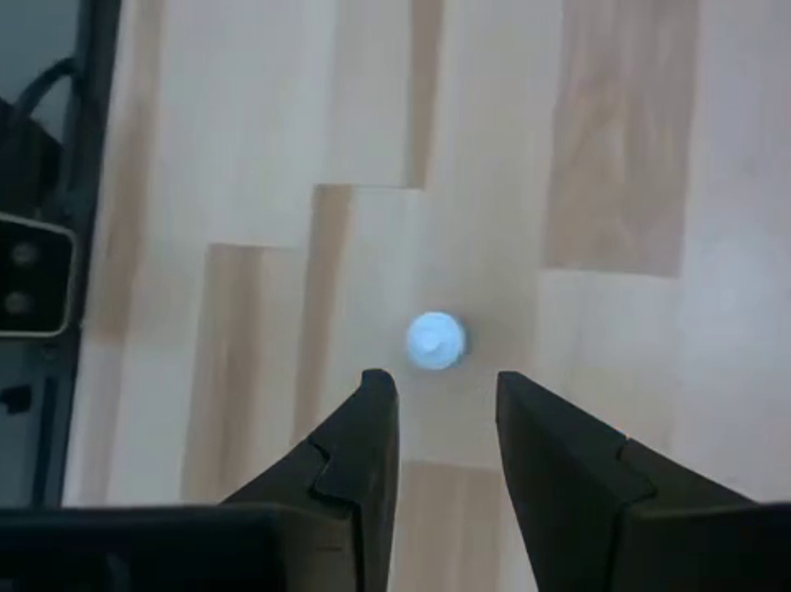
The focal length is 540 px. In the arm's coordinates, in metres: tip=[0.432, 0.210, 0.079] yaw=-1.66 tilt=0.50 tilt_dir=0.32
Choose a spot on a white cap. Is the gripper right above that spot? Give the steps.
White cap: at (436, 338)
Where the gripper would land: (476, 373)
Error right in the image ≈ -0.008 m
Error up in the image ≈ 0.011 m
Image right, in the arm's axes = (cos(yaw), sin(yaw)) = (cos(-1.66), sin(-1.66)) = (-0.089, -0.996)
Image up, in the arm's axes = (-sin(yaw), cos(yaw)) = (0.996, -0.089)
Move = error right * image right + error up * image up = -0.008 * (-0.089, -0.996) + 0.011 * (0.996, -0.089) = (0.012, 0.007) m
New position = tip + move = (0.432, 0.210) + (0.012, 0.007) = (0.444, 0.217) m
Length of the move = sqrt(0.012^2 + 0.007^2) = 0.014 m
Lined up (within 0.02 m)? 0.014 < 0.02, so yes
